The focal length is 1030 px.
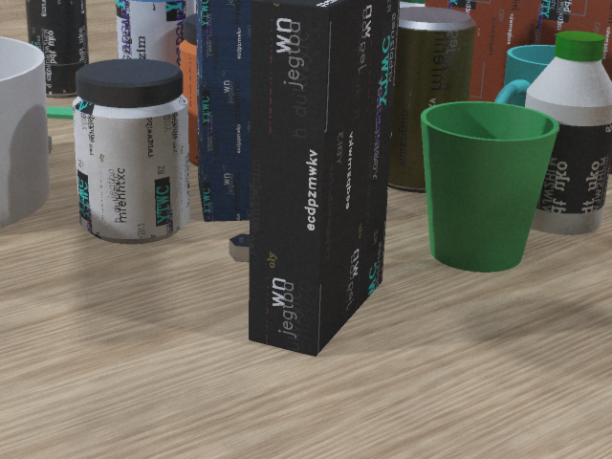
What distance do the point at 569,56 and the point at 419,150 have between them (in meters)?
0.126

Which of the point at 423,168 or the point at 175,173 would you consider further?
the point at 423,168

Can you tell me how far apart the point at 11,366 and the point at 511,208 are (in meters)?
0.290

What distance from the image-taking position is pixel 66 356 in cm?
51.1

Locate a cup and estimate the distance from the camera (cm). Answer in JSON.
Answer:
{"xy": [483, 181], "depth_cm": 58.6}

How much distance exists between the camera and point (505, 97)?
2.298ft

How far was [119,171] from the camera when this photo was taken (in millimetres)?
615

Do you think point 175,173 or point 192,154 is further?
point 192,154

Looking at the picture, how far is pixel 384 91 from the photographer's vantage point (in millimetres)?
540

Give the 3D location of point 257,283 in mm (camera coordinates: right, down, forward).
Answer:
(-24, 27, 516)

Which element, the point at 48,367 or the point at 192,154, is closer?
the point at 48,367

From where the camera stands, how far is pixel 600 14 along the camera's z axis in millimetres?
753

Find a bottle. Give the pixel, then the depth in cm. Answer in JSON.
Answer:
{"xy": [579, 136], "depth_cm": 64.7}

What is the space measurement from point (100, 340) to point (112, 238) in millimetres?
120

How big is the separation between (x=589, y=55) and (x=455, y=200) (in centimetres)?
13.6

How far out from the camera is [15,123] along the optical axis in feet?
2.118

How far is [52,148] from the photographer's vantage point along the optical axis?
80.3 centimetres

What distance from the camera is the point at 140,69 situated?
0.630 m

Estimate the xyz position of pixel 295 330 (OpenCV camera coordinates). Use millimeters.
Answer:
(-6, 51, 516)
